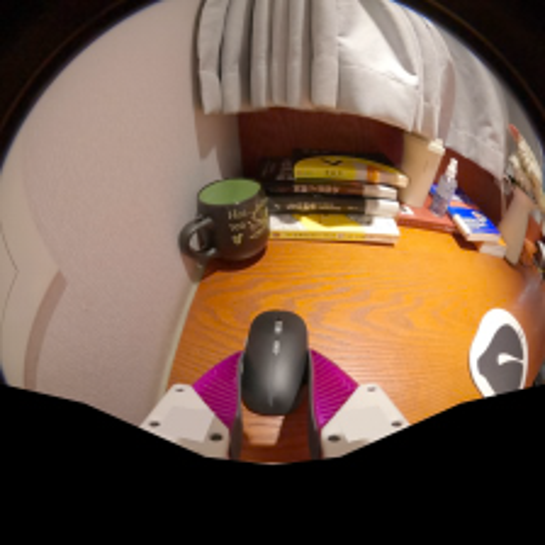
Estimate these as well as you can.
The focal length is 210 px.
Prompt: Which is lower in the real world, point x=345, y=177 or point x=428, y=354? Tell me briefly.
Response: Of point x=345, y=177 and point x=428, y=354, point x=428, y=354 is lower.

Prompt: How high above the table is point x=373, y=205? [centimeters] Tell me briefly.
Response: Point x=373, y=205 is 5.0 cm above the table.

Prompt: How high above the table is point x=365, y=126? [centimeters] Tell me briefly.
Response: Point x=365, y=126 is 15.7 cm above the table.

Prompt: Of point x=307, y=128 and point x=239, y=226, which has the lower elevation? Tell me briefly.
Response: Of point x=307, y=128 and point x=239, y=226, point x=239, y=226 is lower.

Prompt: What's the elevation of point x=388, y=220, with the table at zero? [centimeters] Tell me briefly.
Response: Point x=388, y=220 is 2.9 cm above the table.

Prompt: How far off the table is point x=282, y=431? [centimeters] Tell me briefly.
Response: Measured up from the table, point x=282, y=431 is at 0.0 cm.

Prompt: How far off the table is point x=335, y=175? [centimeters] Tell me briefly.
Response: Relative to the table, the height of point x=335, y=175 is 8.1 cm.

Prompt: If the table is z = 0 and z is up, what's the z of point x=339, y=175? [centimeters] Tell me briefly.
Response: Relative to the table, the height of point x=339, y=175 is 8.1 cm.

